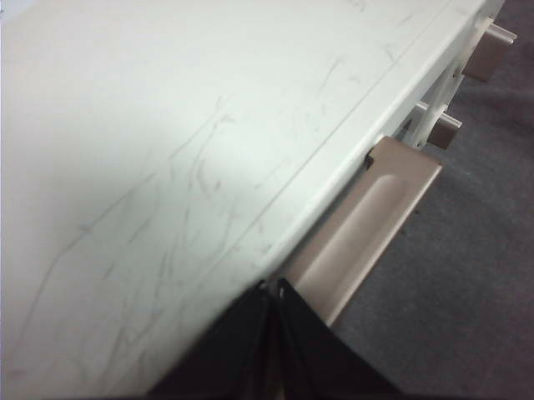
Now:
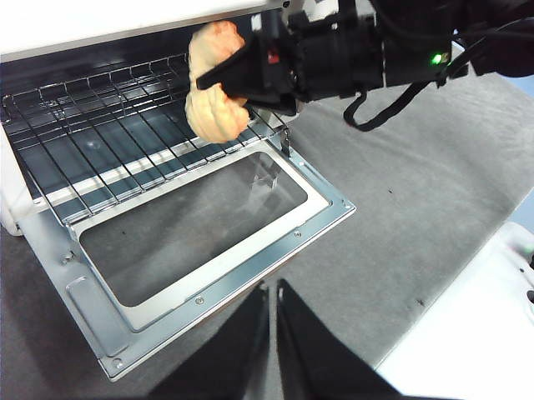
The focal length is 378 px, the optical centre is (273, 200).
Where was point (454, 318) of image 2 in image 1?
out of view
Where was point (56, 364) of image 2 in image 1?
out of view
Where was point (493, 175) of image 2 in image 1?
out of view
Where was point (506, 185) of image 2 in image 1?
out of view
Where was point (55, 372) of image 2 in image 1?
out of view
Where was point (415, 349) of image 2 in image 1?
out of view
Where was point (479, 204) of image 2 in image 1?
out of view
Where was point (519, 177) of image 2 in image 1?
out of view
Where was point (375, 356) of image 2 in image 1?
out of view
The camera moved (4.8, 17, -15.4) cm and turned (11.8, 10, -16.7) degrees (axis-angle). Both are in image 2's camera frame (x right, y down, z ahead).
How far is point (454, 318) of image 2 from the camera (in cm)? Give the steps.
In image 1: out of view, so can't triangulate
Depth ≈ 41.8 cm
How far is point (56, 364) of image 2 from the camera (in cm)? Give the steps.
In image 1: out of view, so can't triangulate
Depth ≈ 30.0 cm
